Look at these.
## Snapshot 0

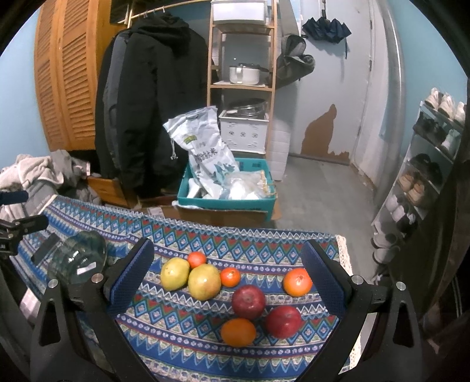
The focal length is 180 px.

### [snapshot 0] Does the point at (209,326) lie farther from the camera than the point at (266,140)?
nope

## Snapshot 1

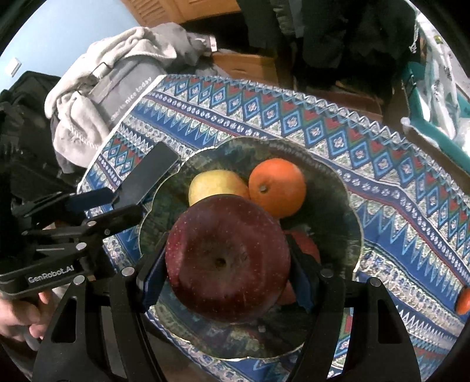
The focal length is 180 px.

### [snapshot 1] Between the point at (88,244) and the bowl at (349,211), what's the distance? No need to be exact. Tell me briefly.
About 8 inches apart.

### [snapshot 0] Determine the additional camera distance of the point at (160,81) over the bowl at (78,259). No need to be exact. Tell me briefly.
Around 8 inches, I think.

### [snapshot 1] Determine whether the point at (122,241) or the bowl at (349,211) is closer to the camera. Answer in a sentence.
That's the bowl at (349,211).

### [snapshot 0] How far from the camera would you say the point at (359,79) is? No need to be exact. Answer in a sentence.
That's 41 inches.

